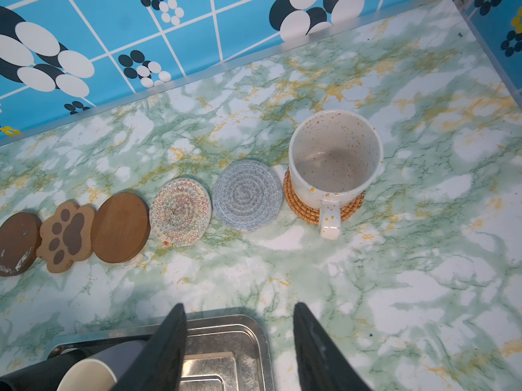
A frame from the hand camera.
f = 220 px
Ignoring horizontal offset, is the speckled mug down or up from the end brown disc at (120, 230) in the frame? Format: JSON
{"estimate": "up"}

Which way must the grey-blue crocheted round move to reach the end brown disc, left or right? Format: JSON
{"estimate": "left"}

If only the gripper can move, must it move right to line up with the speckled mug? Format: JSON
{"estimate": true}

